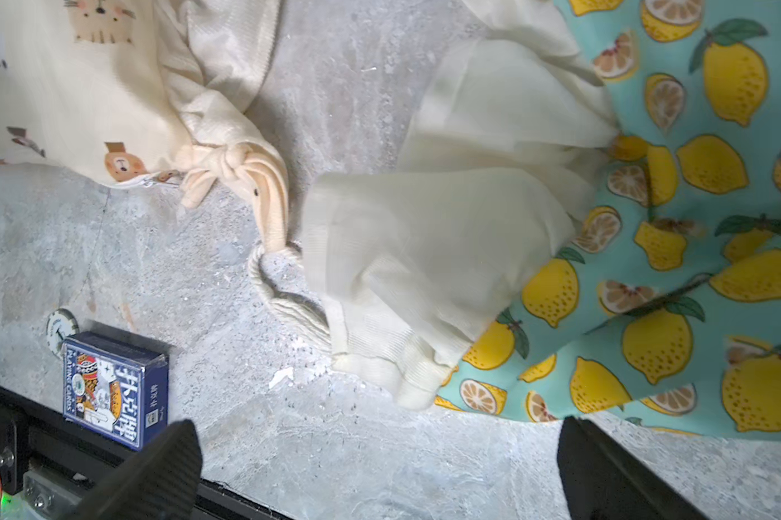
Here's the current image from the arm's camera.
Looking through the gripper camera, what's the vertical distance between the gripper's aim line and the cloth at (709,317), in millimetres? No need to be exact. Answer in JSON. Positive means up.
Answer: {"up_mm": 12}
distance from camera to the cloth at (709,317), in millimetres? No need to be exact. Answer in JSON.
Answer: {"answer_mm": 118}
